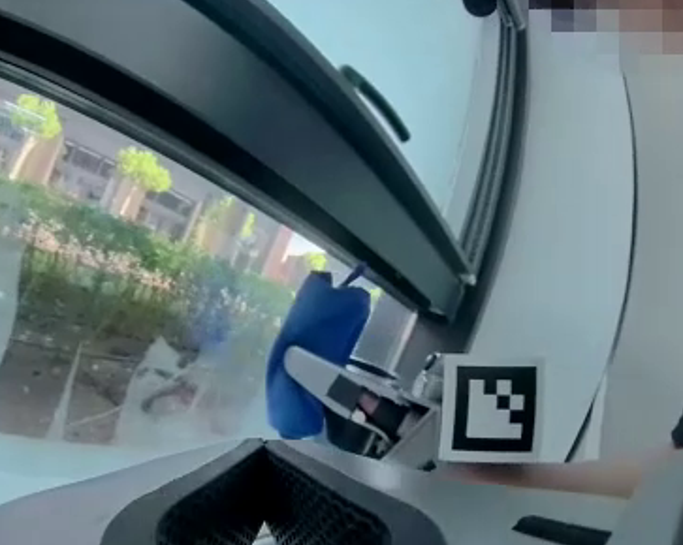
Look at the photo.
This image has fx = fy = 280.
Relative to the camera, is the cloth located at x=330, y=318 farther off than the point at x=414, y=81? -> Nope
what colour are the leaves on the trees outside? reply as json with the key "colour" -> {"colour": "green"}
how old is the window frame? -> i can't tell its age from a photo.
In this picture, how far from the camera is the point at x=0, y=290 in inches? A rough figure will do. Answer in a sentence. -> In this image, the depth of the point at x=0, y=290 is roughly 5 inches.
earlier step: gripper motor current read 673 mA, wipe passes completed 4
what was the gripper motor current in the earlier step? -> 673 mA
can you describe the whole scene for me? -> a gripper is holding a soft blue item up against a window with a dark frame. through the glass you can see plants, trees and a building outside. there's a black and white square marker near the gripper and a pale wall on the right.
